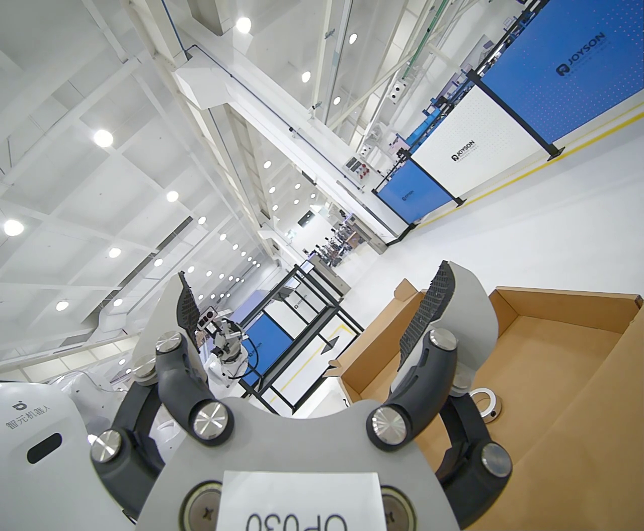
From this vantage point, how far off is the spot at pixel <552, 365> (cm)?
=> 30
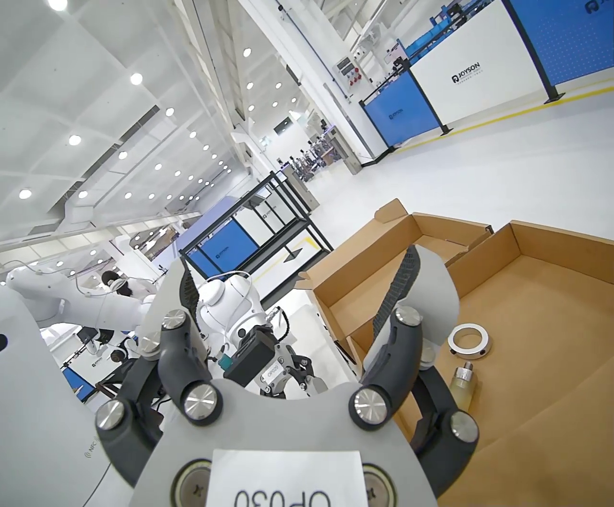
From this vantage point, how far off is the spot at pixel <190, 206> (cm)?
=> 609
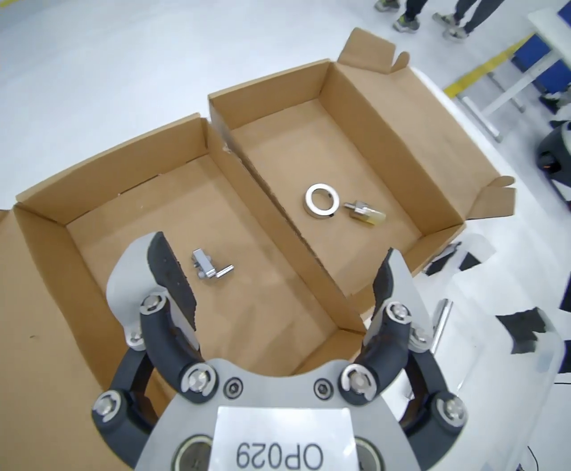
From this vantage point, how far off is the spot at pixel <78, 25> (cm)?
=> 35
